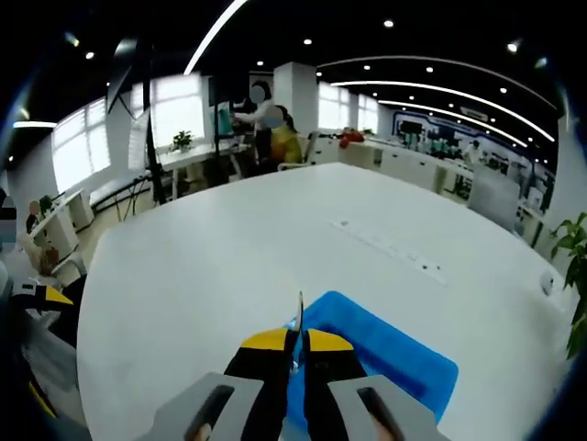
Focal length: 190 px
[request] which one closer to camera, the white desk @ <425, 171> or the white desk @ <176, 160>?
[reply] the white desk @ <176, 160>
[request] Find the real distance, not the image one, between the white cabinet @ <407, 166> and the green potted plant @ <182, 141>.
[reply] 3.239 metres
